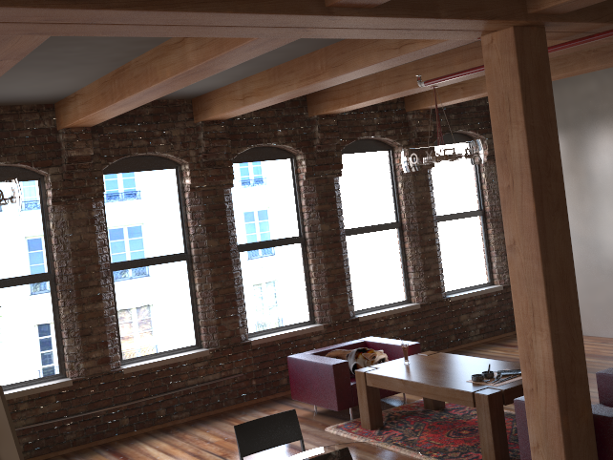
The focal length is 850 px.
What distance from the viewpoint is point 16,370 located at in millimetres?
8344

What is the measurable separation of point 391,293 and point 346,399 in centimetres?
284

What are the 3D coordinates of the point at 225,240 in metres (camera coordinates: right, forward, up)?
(-0.88, 9.35, -0.12)

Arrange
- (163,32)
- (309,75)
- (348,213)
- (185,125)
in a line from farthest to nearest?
(348,213), (185,125), (309,75), (163,32)

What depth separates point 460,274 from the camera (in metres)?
11.3

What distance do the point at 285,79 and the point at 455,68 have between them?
1.59 m

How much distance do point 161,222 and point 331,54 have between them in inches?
128

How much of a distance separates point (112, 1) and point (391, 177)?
742 centimetres

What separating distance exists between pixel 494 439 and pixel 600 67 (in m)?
3.92

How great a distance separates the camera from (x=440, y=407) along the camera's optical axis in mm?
8195

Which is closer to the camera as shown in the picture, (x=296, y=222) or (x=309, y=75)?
(x=309, y=75)

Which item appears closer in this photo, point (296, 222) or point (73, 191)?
point (73, 191)

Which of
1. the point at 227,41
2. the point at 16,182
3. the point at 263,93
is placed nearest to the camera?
the point at 227,41

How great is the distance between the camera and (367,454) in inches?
162

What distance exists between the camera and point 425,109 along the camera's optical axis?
34.8ft

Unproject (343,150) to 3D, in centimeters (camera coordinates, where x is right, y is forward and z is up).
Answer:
(45, 1039, 99)

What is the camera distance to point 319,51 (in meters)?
6.94

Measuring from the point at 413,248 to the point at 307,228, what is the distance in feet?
5.19

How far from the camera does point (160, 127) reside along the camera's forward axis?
29.3 ft

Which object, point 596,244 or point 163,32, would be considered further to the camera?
point 596,244

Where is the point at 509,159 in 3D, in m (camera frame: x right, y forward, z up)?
(1.28, 5.27, 0.44)

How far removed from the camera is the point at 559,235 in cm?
524

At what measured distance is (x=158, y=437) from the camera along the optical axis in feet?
28.0
